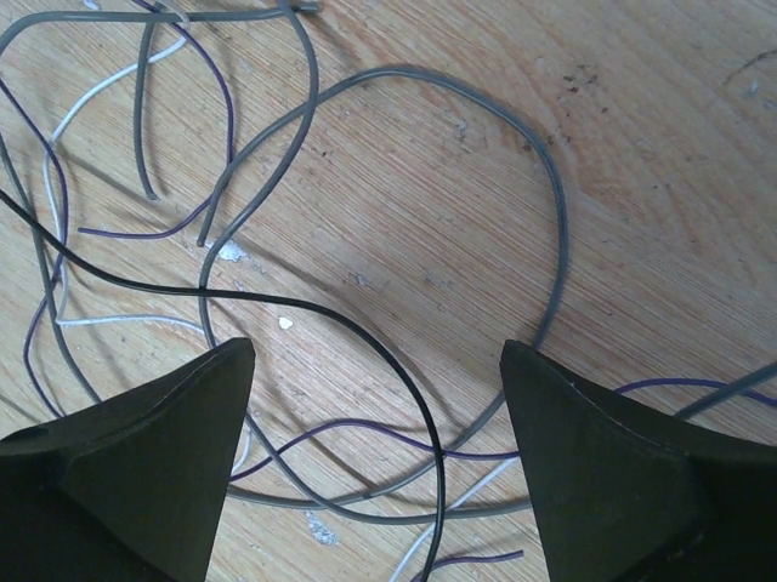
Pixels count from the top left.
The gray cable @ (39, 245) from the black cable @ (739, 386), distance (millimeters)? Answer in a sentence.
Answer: The gray cable @ (39, 245) and the black cable @ (739, 386) sit about 268 mm from each other.
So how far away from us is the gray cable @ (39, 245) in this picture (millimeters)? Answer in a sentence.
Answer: The picture puts the gray cable @ (39, 245) at a depth of 206 mm.
